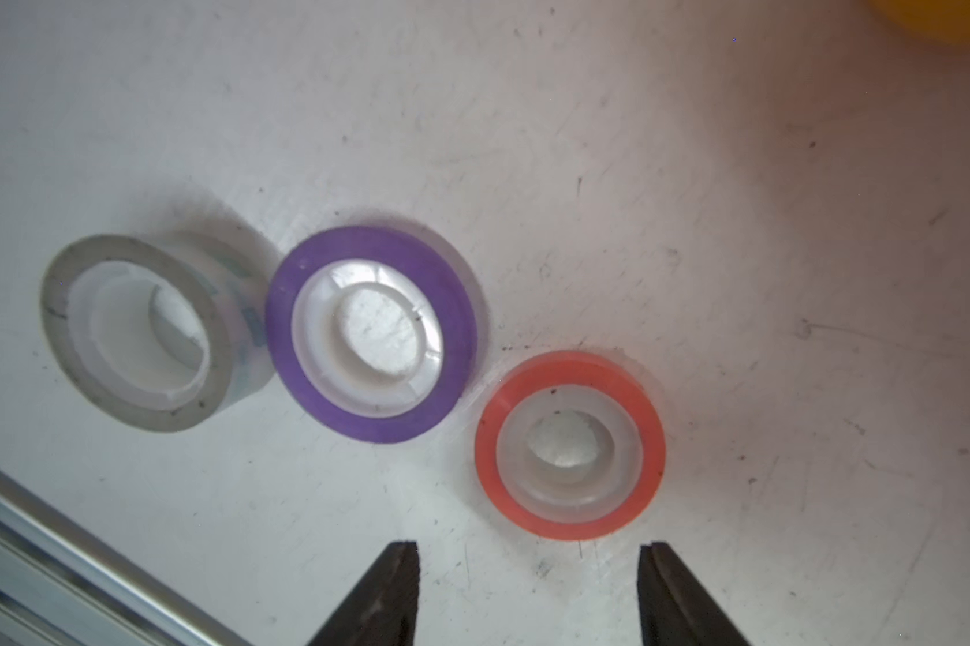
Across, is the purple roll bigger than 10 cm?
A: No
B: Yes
A: No
